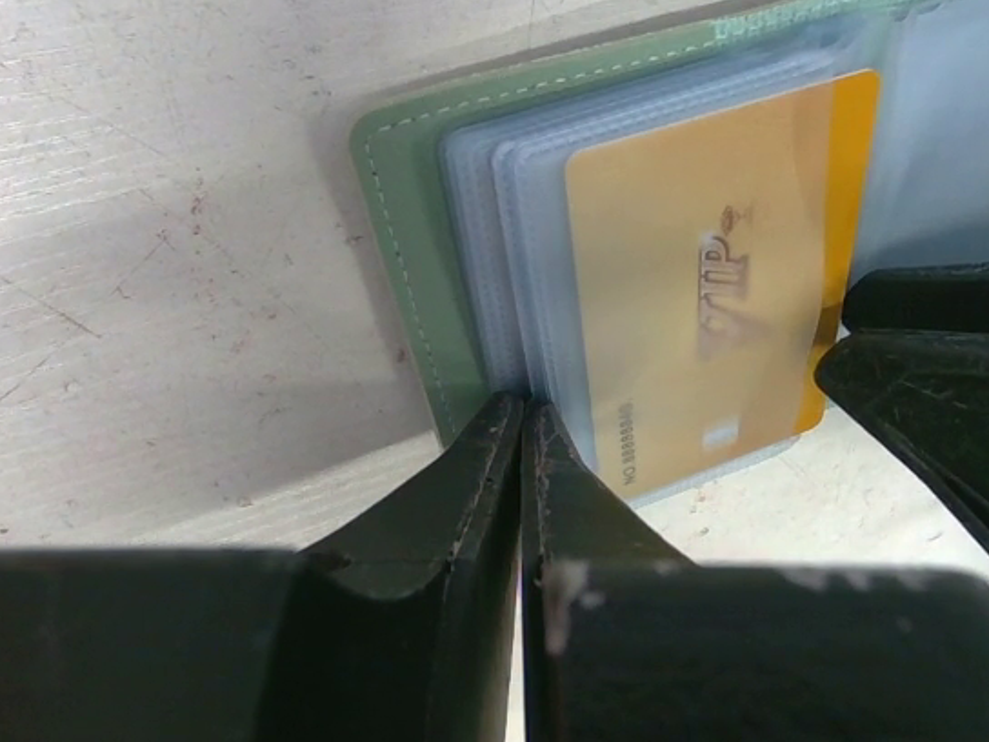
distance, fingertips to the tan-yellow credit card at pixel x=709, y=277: 0.04m.
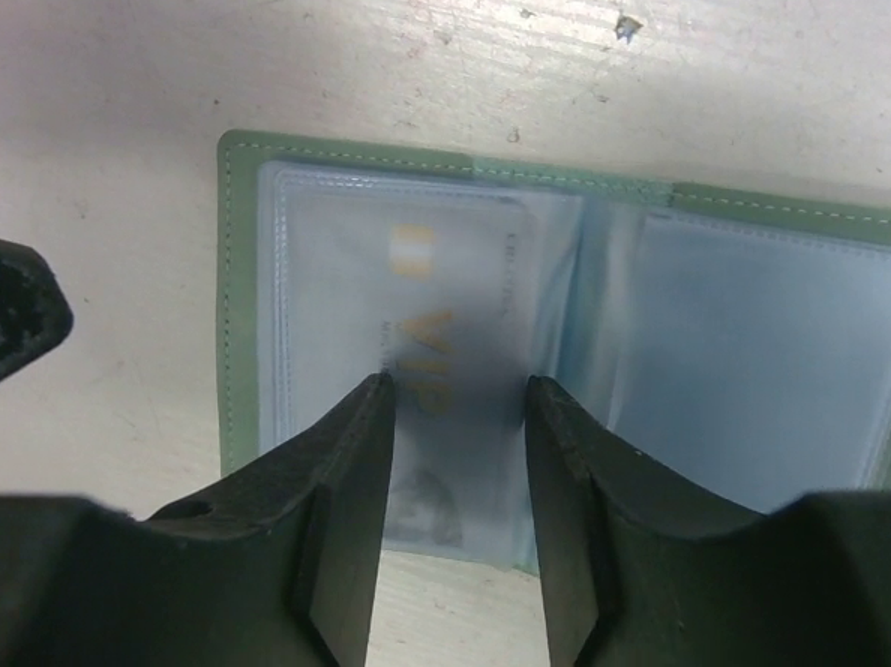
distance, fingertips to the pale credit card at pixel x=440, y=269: 0.03m.
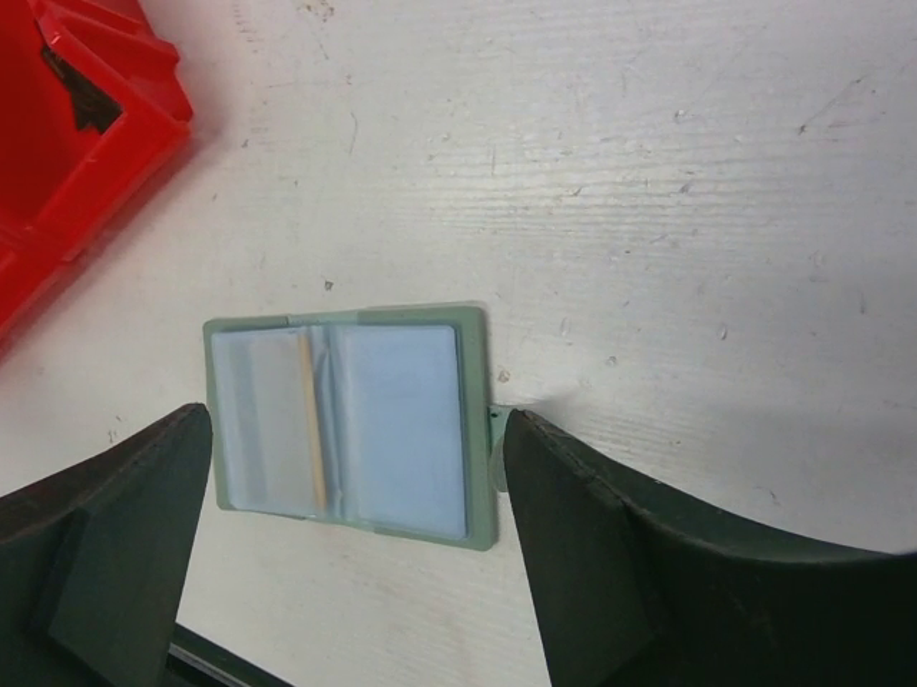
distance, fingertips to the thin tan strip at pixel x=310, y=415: 0.16m.
